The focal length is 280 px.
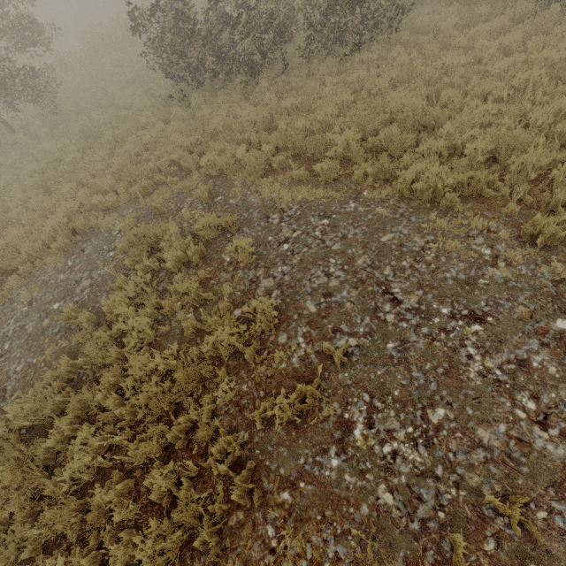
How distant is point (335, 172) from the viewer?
22.7 feet

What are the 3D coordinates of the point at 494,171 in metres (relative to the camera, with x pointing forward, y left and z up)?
(5.85, -4.38, 2.31)

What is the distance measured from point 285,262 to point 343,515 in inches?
163

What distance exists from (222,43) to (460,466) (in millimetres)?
14593

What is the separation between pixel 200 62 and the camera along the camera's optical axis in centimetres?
1181

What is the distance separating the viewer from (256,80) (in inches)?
437

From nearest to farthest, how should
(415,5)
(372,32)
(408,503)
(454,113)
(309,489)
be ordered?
(408,503) → (309,489) → (454,113) → (372,32) → (415,5)

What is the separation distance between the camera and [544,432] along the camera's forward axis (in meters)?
3.31

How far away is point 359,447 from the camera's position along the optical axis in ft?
12.1

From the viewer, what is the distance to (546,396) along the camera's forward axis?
11.5 ft

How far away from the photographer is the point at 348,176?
706 cm

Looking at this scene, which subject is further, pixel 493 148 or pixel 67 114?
pixel 67 114

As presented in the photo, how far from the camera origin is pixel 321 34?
11.0 metres

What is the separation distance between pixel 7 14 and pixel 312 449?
23.3 m

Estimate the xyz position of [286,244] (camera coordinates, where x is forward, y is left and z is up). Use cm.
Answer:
(622, -7, 85)

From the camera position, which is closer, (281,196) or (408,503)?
(408,503)

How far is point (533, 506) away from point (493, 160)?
6176 mm

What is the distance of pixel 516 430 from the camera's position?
3.38 m

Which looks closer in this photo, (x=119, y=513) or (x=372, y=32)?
(x=119, y=513)

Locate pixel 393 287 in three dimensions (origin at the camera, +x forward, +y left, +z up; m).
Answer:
(4.92, -1.91, -0.08)

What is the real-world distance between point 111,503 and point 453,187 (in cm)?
764

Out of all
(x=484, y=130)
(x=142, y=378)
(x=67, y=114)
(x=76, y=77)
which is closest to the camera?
(x=142, y=378)

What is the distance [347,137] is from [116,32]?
100ft
